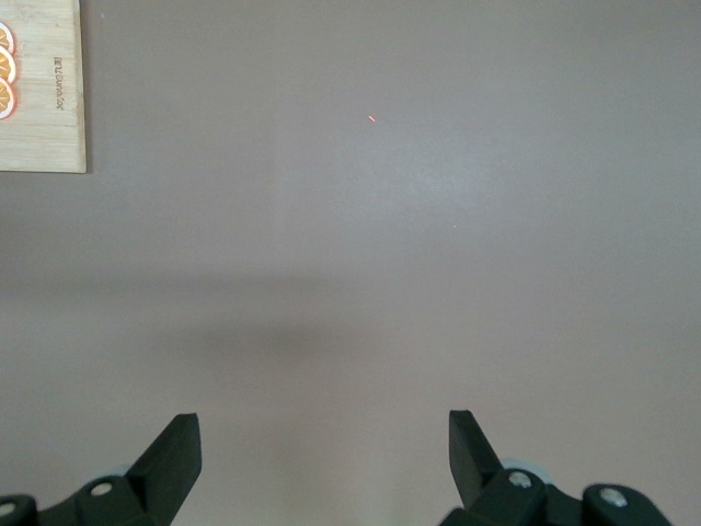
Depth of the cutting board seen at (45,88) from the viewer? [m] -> ~0.575 metres
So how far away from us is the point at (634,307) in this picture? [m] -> ~0.628 metres
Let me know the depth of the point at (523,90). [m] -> ~0.591 metres
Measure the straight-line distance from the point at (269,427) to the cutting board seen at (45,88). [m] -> ~0.580 metres
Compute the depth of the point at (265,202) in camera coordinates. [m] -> ~0.613 metres
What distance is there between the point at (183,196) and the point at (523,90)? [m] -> ~0.507 metres
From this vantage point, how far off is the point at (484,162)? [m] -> ~0.604 metres
